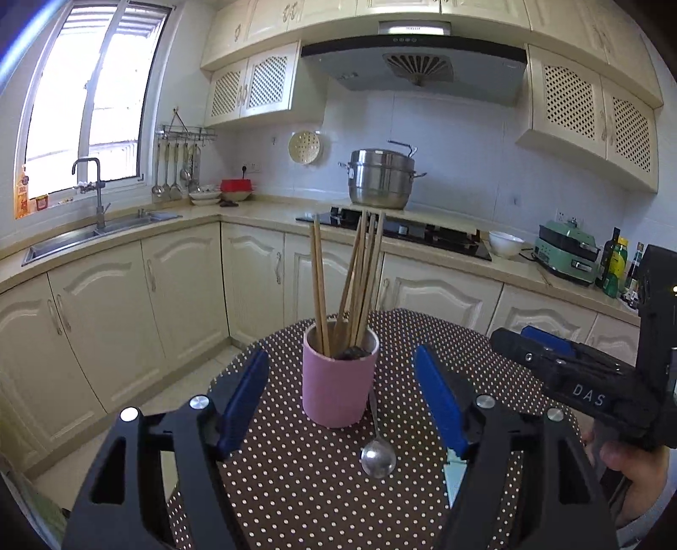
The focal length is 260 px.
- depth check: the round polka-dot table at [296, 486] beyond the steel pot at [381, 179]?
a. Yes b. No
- b
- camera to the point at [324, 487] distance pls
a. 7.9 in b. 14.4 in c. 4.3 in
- a
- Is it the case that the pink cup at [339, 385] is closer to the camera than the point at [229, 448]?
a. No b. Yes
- a
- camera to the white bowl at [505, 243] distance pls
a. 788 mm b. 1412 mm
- a
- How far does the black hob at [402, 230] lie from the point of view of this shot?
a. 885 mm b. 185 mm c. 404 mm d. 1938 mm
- a
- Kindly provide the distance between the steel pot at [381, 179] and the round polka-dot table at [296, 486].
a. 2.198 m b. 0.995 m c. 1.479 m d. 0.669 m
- b
